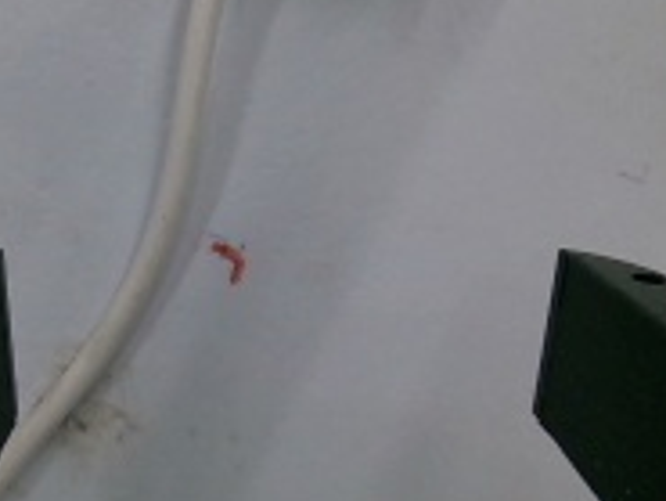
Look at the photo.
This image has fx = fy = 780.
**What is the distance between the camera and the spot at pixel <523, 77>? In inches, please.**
Approximately 8.0 in.

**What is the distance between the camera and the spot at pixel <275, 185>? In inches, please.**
Approximately 7.6 in.

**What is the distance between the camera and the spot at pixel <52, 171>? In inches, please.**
Approximately 7.3 in.

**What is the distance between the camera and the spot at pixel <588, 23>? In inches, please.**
Approximately 8.1 in.

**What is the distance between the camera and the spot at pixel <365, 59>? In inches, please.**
Approximately 7.7 in.

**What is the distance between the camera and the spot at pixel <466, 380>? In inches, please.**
Approximately 8.0 in.

